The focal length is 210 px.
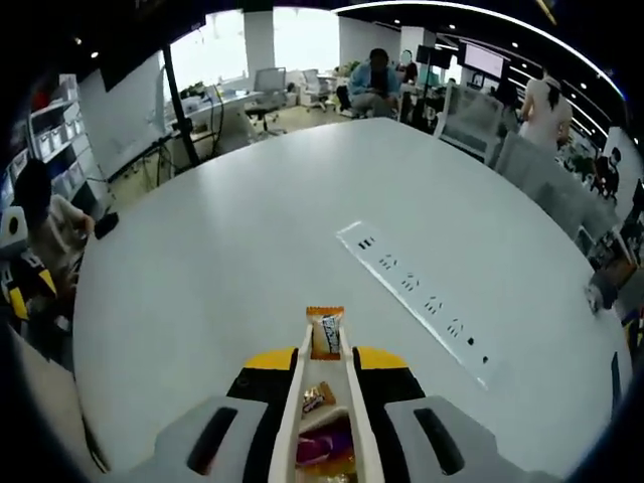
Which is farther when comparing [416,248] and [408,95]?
[408,95]

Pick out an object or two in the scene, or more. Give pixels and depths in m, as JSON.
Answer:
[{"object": "small food packet", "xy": [325, 333], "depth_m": 0.138}]

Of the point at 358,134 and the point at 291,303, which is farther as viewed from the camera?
the point at 358,134

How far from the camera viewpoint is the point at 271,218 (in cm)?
33.7

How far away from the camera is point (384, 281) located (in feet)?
0.854

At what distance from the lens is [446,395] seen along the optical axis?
0.161 metres

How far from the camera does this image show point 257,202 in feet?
1.200

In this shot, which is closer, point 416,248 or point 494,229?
point 416,248

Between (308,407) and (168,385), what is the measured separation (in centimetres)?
16.9

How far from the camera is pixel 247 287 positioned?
0.833ft

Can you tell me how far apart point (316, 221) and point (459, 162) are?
504 mm

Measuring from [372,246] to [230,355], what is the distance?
23.3cm

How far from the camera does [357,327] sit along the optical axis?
8.73 inches

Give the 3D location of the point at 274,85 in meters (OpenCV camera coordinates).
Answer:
(-0.632, -2.001, 1.978)

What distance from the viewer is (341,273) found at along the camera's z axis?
0.269 meters

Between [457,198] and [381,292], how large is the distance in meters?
0.297

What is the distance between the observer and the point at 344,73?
2.794 m

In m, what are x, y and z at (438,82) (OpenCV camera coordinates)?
(1.756, -2.614, 2.210)
